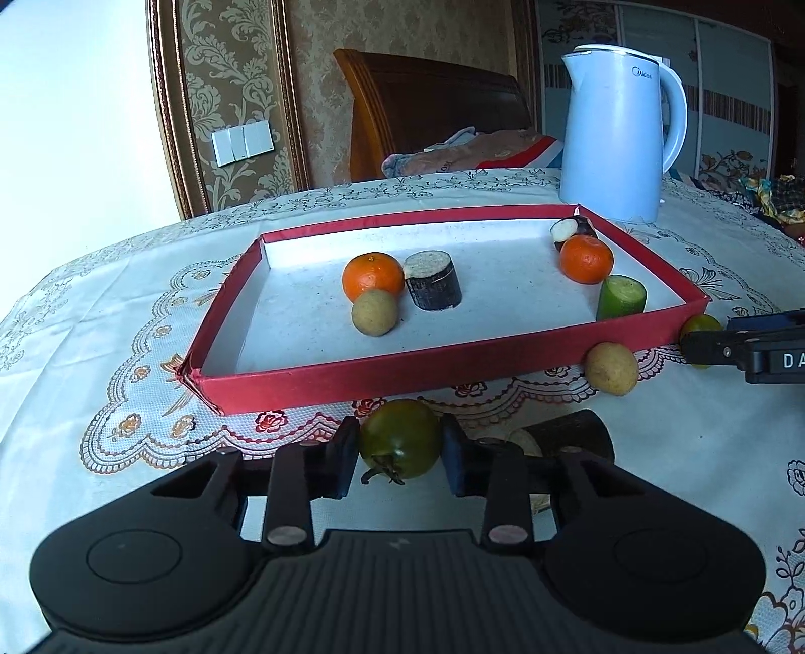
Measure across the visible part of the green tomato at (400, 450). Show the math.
Physical span ≈ 3.3 cm
Opposite edges: (400, 400), (400, 484)
Span in the image = 484 − 400 = 84 px
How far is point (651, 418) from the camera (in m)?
0.162
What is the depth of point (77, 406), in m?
0.196
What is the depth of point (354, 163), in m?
1.183
